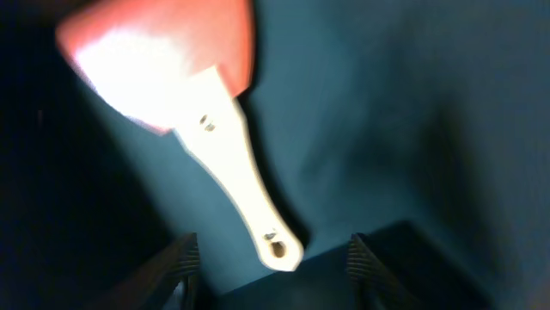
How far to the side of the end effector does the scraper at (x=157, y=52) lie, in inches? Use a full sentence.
Seen from the wrist camera, the scraper at (x=157, y=52) is offset from the fingertips by 2.1 inches to the left.
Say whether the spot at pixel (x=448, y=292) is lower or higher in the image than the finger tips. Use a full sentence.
In the image, the spot at pixel (x=448, y=292) appears lower than the finger tips.
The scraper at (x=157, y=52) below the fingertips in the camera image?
No.
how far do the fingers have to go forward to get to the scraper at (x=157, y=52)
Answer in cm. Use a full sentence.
The gripper's remaining advance to be level with the scraper at (x=157, y=52) is 6.6 centimeters.
